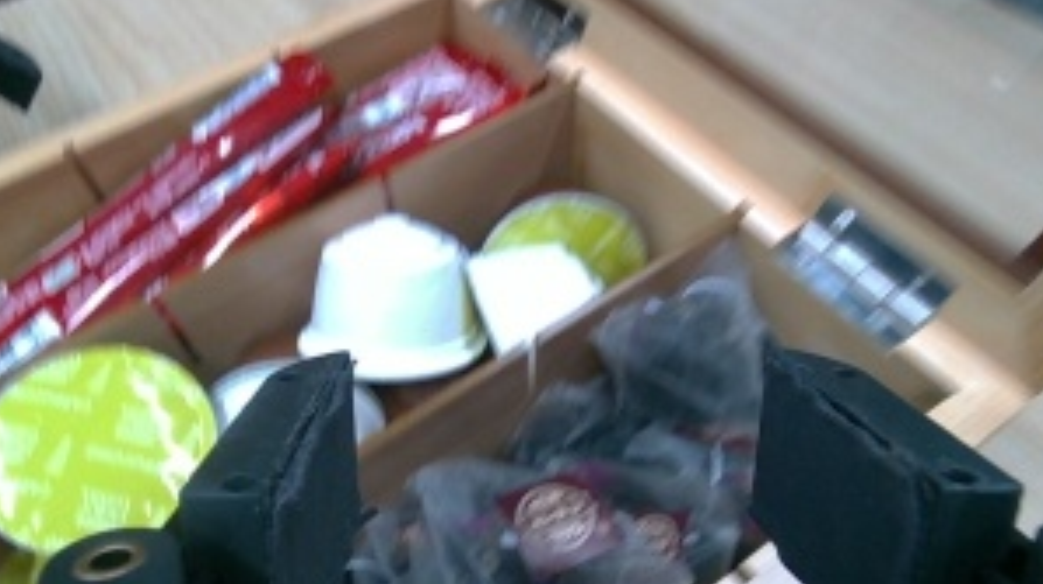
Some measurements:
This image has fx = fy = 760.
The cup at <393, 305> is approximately 40 mm in width.
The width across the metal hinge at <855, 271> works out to 20 mm.
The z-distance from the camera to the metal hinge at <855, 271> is 189 mm.
